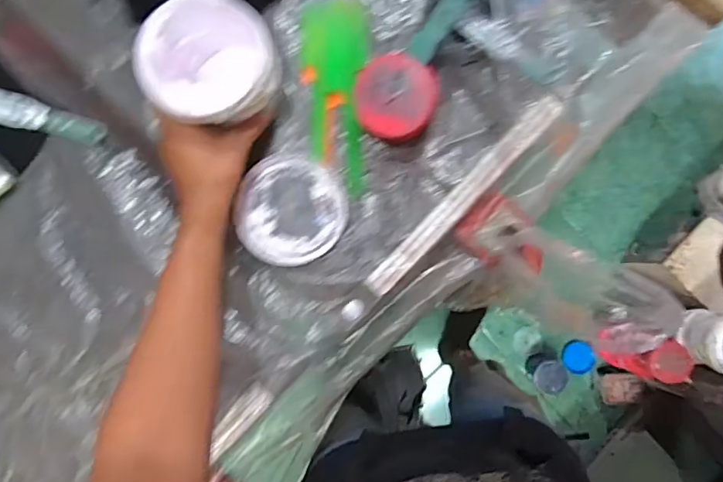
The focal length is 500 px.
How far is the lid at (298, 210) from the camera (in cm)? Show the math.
Edge pixels: (233, 212), (348, 211)
Actual size ≈ 13.9 cm
Size in pixels = sqrt((348 - 233)^2 + (212 - 211)^2) = 115 px
Depth = focal length * actual size / size in pixels = 500 * 13.9 / 115 = 60.4 cm
